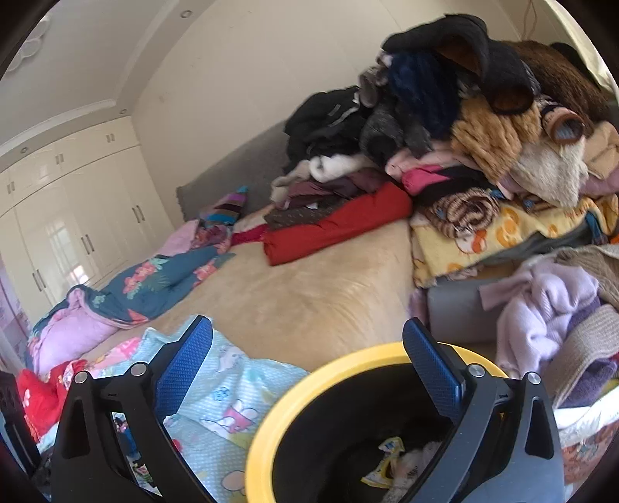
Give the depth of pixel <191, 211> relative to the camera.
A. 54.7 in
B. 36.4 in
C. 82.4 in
C
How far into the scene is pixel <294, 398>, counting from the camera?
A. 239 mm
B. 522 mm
A
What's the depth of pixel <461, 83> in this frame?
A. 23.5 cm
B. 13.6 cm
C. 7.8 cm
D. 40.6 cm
D
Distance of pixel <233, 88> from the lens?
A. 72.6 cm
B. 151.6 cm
B
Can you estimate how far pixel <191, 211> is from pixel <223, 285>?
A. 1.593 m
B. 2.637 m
A
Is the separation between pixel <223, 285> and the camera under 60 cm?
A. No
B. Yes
A
